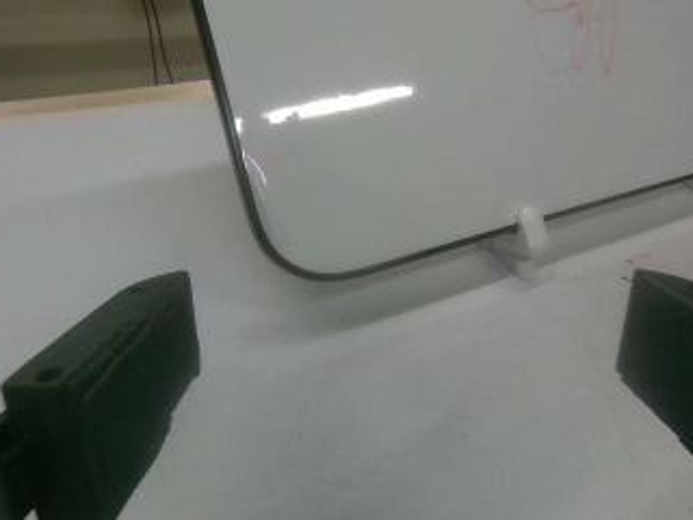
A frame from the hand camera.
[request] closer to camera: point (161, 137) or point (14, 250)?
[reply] Point (14, 250)
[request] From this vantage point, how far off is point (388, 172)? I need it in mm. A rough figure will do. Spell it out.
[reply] One hundred ninety-nine millimetres
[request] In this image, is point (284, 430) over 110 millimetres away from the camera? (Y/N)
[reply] Y
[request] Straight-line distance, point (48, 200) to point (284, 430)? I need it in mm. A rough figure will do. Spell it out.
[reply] Two hundred one millimetres
